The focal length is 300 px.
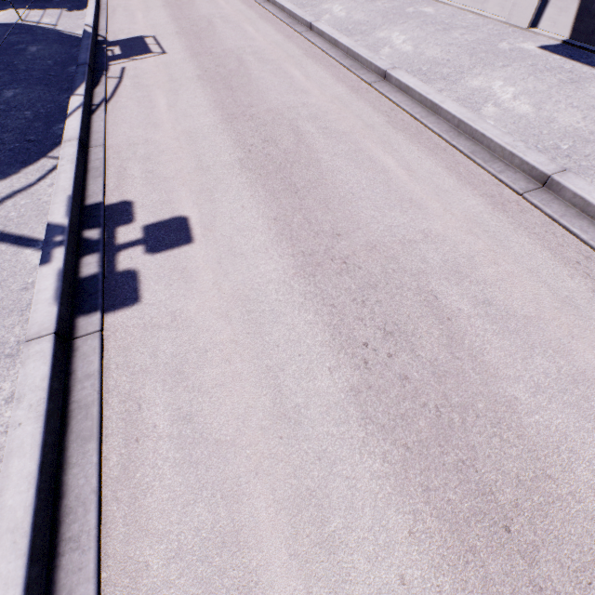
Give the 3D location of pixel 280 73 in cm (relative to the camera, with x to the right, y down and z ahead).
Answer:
(-49, -635, 845)

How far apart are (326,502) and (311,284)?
244 cm

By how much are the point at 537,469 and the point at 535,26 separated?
12445 millimetres

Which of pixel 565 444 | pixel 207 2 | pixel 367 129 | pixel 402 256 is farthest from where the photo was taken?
pixel 207 2

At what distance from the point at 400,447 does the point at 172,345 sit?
109 inches

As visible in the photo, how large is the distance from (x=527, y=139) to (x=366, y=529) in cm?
759

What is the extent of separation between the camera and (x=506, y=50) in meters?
8.15

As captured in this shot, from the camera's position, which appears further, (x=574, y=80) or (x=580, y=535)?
(x=574, y=80)

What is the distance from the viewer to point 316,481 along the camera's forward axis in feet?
9.00

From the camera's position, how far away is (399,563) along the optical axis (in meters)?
2.38

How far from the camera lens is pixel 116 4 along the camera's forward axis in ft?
49.3

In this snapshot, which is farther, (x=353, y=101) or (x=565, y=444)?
(x=353, y=101)

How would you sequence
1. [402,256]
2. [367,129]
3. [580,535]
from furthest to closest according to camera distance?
[367,129]
[402,256]
[580,535]

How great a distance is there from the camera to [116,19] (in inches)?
522

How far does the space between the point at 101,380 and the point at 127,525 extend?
1506 mm

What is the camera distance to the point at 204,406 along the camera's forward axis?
319 cm

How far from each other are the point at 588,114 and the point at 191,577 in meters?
9.80

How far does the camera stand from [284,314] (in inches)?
150

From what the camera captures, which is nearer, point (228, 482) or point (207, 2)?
point (228, 482)

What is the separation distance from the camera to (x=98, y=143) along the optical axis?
6.57 meters

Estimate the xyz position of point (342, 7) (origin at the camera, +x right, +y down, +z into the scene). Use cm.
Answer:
(186, -1192, 1225)

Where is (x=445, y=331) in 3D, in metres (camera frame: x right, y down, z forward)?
(1.76, 0.40, 3.54)

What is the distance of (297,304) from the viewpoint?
3883 mm
